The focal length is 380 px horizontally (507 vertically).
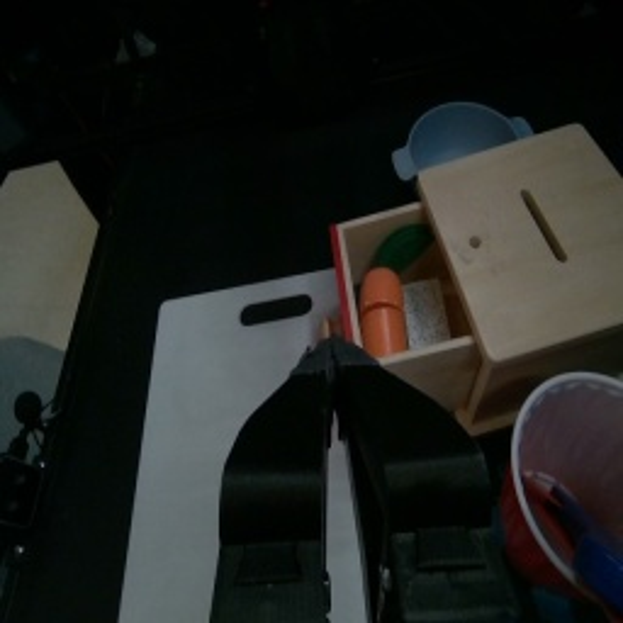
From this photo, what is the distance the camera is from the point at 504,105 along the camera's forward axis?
20.71 inches

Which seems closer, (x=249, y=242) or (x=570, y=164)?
(x=570, y=164)

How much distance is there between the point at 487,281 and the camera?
28.0 cm

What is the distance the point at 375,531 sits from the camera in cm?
10.3

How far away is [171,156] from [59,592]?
454 millimetres

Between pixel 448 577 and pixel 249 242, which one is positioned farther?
pixel 249 242

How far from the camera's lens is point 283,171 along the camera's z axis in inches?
21.14

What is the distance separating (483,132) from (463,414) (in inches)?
10.44

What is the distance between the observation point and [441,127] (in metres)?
0.45

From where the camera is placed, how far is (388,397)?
0.10m

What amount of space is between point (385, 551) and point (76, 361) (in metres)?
0.47

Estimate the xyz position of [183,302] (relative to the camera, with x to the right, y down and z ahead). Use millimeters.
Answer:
(-153, -16, 458)

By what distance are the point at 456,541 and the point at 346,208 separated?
0.44 m

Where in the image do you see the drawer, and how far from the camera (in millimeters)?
[429, 373], 288 millimeters

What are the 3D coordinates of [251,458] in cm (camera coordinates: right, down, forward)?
(-1.2, 2.1, 7.7)

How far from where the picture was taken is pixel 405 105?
1.840ft

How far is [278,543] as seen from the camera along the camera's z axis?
0.236 feet
